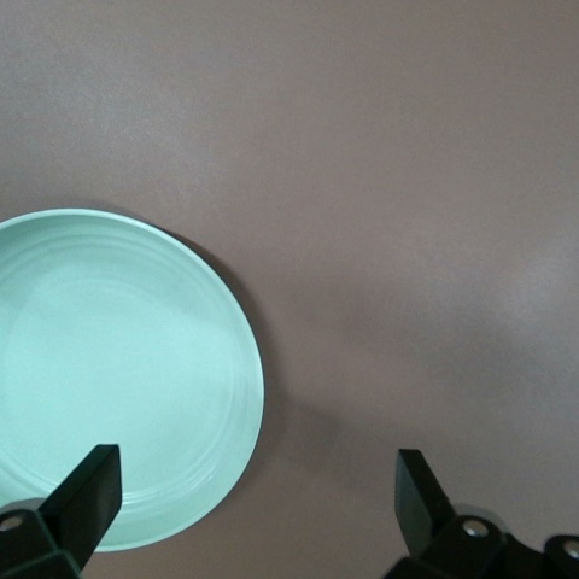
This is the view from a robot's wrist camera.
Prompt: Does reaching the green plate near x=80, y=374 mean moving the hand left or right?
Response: left

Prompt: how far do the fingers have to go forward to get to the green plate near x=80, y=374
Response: 12 centimeters

